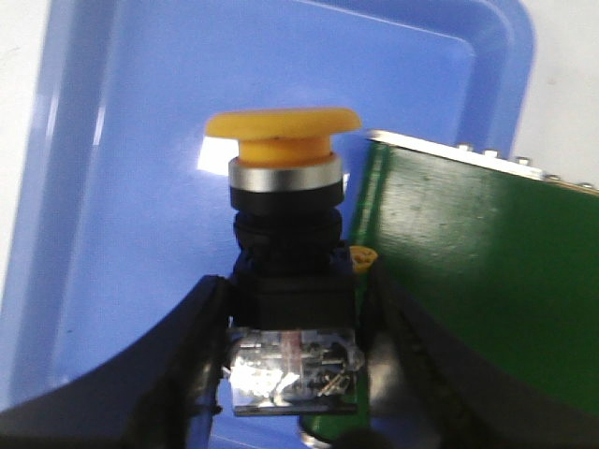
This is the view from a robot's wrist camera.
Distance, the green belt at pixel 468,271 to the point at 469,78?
12.1 centimetres
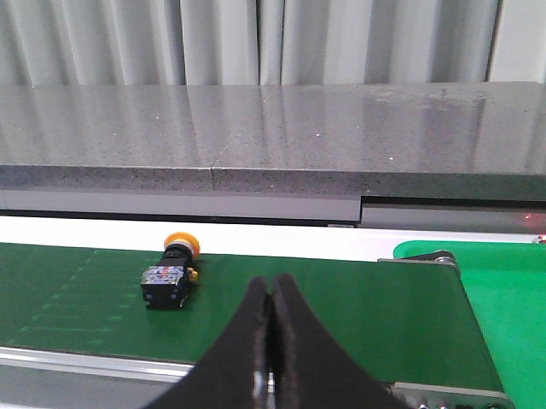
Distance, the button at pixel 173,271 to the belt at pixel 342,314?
15.5 centimetres
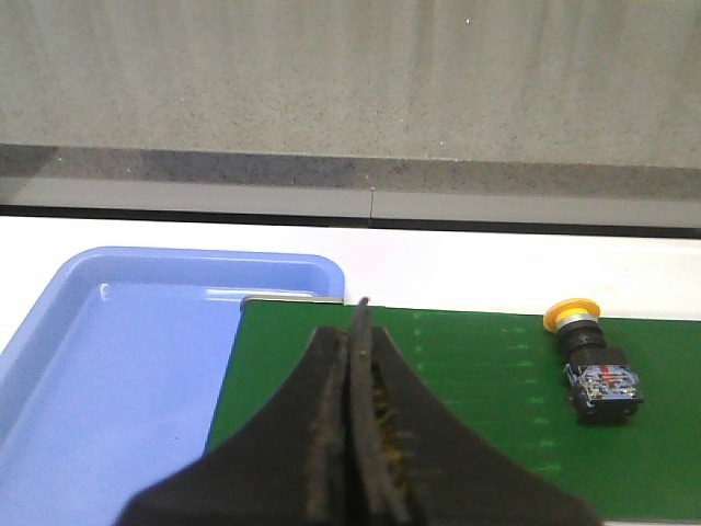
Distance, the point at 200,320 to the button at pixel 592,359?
32.1 centimetres
